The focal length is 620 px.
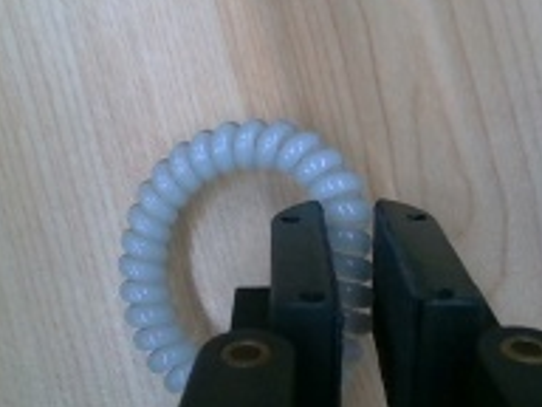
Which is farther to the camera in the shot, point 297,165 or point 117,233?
point 117,233

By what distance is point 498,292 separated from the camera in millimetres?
121

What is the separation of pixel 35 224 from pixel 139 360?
37 millimetres

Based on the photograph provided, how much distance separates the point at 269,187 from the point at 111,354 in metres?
0.050

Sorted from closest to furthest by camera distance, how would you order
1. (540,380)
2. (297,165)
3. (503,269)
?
(540,380) < (297,165) < (503,269)

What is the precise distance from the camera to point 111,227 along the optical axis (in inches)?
5.18

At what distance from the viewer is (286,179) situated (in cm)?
11.7

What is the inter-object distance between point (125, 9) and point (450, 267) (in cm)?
9.0

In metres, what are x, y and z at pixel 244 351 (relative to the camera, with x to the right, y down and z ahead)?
(-0.003, 0.017, 0.072)

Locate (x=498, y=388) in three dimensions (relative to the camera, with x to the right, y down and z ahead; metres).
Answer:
(0.024, 0.019, 0.063)

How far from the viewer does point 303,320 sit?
74mm

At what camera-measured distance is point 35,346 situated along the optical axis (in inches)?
5.25

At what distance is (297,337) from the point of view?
7.4cm

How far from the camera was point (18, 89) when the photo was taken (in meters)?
0.134

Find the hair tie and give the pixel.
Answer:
(179, 196)

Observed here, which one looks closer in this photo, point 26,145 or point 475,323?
point 475,323

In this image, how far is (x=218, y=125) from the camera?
125 millimetres

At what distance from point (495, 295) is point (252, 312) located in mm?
59
